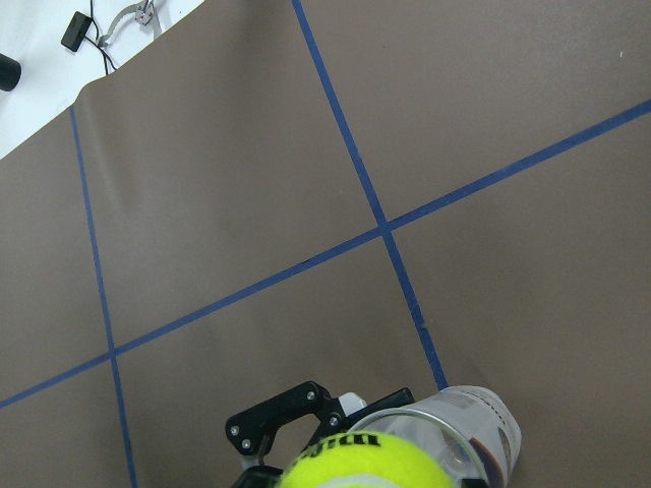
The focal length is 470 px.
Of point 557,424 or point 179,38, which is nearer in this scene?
point 557,424

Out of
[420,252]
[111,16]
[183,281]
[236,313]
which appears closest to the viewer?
[420,252]

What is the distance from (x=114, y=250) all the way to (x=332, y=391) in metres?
0.369

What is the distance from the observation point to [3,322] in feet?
2.400

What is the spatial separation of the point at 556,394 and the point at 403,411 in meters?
0.200

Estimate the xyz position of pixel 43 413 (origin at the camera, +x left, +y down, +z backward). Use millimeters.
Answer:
(399, 242, -661)

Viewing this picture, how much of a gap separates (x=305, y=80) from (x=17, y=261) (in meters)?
0.546

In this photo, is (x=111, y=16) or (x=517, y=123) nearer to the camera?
(x=517, y=123)

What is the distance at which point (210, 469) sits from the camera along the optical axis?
0.525 m

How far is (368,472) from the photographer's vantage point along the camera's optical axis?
14.4 cm

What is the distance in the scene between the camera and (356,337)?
0.471m

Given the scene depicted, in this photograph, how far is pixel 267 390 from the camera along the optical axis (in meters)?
0.507

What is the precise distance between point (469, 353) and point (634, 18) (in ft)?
1.060

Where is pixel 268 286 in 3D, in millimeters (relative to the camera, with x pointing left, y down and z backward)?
(65, 50, -529)

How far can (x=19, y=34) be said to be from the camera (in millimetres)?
1000

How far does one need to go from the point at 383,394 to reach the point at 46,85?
907 millimetres

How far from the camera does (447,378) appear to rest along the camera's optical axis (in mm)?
425

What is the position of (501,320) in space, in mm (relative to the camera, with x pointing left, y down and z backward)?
(-155, 69, -413)

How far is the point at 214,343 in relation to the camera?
547mm

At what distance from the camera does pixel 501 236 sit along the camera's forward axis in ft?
1.389

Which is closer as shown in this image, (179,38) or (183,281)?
(183,281)

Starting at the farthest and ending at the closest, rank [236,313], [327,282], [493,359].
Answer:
[236,313]
[327,282]
[493,359]

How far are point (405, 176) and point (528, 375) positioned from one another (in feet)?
0.705
